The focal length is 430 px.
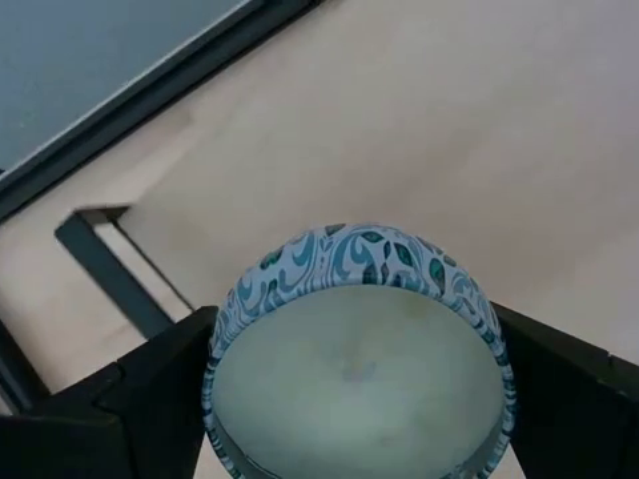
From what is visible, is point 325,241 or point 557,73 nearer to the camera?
point 325,241

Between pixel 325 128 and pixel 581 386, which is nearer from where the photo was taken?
pixel 581 386

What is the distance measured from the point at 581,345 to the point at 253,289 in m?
0.061

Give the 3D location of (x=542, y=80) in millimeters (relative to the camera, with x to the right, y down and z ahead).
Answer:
(138, -98, 272)

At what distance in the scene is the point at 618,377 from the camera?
0.223 ft

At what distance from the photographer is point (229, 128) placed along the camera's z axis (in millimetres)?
291

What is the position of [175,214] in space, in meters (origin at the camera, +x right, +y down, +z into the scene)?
(-0.103, -0.018, 0.304)

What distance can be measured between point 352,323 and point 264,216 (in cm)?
22.2

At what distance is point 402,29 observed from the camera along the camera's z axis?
27.2 centimetres

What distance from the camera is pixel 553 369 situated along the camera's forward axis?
0.251ft

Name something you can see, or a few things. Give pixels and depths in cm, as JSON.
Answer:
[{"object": "blue-and-white patterned wall", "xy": [368, 257], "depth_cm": 7.5}, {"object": "round wall", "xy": [224, 331], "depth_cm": 8.1}]

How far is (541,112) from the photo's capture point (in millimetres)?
275

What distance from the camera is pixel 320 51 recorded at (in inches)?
10.95

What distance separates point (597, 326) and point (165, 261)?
0.303 metres

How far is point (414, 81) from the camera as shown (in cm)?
27.7

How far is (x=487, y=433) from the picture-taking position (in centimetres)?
8.8

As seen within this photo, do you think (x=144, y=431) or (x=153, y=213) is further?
(x=153, y=213)

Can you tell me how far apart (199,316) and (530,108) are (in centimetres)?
25.9
